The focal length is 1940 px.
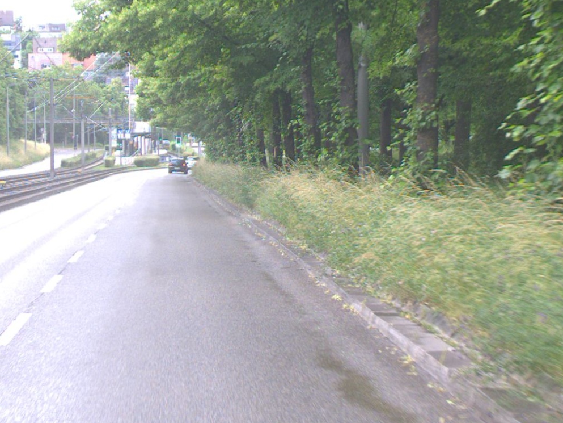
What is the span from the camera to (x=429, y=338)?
593 inches

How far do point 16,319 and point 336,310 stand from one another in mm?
3425

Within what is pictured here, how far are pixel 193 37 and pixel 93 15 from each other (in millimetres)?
5809

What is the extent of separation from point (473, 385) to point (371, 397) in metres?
1.27

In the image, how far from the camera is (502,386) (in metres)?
11.5

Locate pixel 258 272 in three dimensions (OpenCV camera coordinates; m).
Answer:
(-0.30, 0.79, 25.36)

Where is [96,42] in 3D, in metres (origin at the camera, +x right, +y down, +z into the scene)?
(-5.03, -4.56, 52.66)

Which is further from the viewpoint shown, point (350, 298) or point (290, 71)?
point (290, 71)

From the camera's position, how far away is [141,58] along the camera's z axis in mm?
53460

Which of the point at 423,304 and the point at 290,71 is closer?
the point at 423,304

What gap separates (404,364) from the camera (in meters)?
14.7

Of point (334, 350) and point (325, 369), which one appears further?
point (334, 350)

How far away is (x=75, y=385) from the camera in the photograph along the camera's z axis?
42.2ft

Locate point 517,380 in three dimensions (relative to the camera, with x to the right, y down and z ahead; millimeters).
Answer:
(1375, 975, 11406)

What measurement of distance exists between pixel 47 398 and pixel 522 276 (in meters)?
3.08

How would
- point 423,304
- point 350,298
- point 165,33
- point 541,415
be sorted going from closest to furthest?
point 541,415 < point 423,304 < point 350,298 < point 165,33

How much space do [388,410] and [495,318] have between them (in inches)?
55.6

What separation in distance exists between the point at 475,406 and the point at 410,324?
198 inches

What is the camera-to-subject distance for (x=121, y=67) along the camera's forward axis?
53175mm

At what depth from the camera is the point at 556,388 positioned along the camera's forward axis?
36.1ft

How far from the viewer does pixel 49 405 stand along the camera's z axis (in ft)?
38.6

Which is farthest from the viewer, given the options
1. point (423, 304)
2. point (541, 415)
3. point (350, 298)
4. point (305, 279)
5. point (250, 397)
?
point (305, 279)

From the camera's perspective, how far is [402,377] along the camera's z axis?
1381 centimetres
